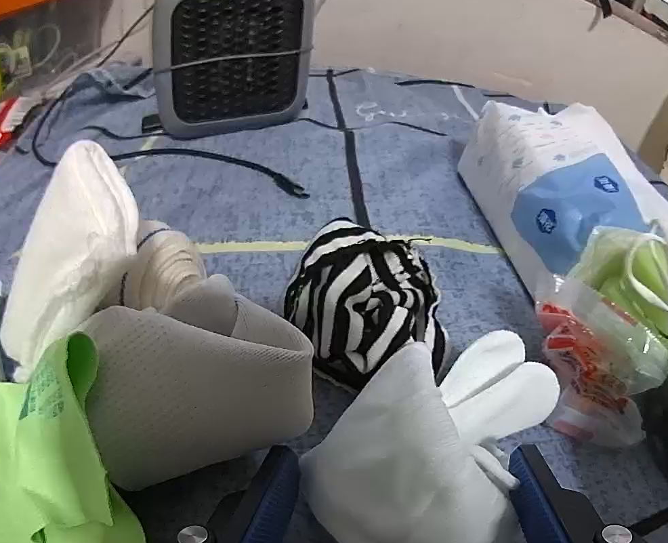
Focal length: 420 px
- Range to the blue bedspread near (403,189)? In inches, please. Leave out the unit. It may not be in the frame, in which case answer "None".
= 10.2
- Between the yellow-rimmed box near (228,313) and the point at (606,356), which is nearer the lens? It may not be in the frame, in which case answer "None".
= None
